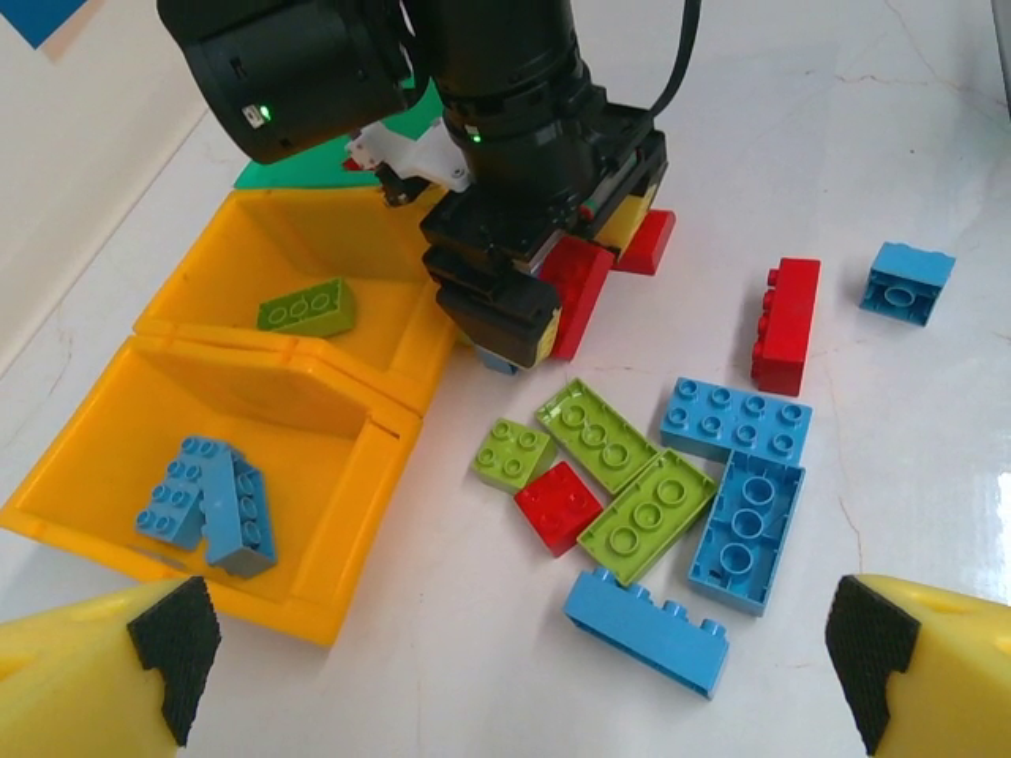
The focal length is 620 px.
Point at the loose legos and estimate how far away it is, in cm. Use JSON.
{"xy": [631, 490], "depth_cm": 29.6}
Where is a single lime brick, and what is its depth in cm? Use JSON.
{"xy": [308, 307], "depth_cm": 41.4}
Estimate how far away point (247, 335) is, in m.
0.330
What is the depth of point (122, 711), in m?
0.075
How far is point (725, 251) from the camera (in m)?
0.370
